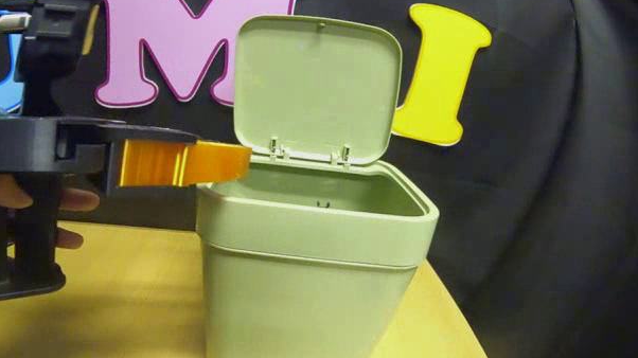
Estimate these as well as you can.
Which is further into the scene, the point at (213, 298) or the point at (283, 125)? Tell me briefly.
My answer is the point at (283, 125).
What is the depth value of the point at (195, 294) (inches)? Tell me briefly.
Maybe 18.6 inches.
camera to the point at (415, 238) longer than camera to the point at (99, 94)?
No.
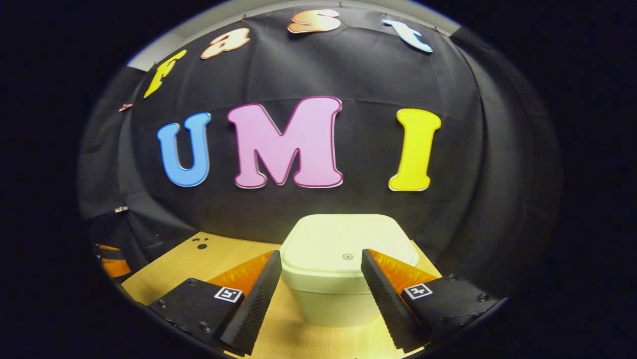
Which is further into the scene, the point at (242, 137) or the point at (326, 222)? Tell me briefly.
My answer is the point at (242, 137).
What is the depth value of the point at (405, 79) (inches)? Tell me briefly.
Maybe 14.4 inches.
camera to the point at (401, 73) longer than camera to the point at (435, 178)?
No.
